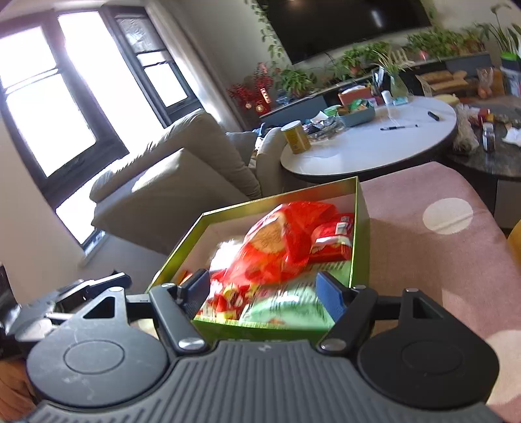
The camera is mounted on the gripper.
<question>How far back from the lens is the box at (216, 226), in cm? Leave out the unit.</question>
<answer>42.9</answer>
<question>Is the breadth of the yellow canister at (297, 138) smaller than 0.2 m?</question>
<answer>Yes</answer>
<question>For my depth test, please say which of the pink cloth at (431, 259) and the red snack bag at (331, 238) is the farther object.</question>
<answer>red snack bag</answer>
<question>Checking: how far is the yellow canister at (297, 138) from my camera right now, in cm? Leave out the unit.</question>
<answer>91.0</answer>
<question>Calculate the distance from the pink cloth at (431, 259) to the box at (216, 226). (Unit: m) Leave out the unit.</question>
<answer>0.344</answer>
